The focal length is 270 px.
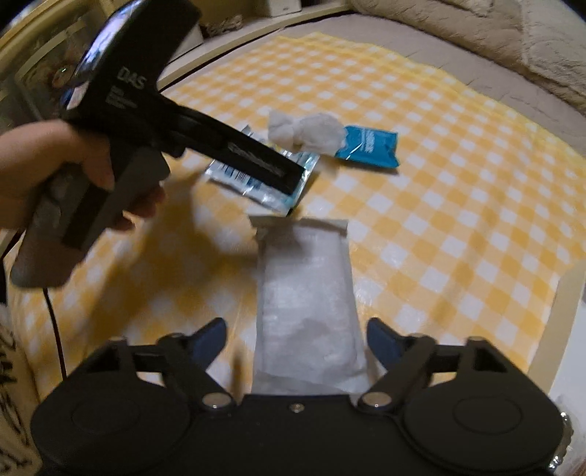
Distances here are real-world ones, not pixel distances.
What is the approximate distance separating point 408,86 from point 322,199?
26.4cm

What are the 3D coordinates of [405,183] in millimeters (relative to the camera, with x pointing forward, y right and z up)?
(249, 105, 71)

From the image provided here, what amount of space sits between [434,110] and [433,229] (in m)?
0.205

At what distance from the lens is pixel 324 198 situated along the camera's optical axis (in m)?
0.247

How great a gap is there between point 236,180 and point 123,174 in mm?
138

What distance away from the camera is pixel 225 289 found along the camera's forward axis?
205mm

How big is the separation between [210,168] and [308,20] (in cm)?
60.5

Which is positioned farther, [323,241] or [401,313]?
[323,241]

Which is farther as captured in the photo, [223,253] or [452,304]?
[223,253]

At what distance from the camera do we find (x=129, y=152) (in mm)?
117

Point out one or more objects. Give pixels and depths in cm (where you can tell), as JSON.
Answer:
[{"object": "blue packet", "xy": [368, 146], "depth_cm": 25.4}, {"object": "long grey-white pouch", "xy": [306, 293], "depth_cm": 19.6}, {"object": "cotton wad", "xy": [303, 132], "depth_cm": 25.1}, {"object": "white box", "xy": [560, 318]}, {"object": "sachet", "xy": [256, 182]}]

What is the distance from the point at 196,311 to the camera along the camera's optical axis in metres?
0.197

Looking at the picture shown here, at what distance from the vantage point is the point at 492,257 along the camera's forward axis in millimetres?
195

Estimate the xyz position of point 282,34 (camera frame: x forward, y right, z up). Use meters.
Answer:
(0.462, -0.037, 0.491)

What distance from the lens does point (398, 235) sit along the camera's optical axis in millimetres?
221

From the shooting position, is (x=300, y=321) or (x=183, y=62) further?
(x=183, y=62)

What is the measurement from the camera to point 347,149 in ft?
0.846

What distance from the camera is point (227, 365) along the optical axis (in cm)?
17.7
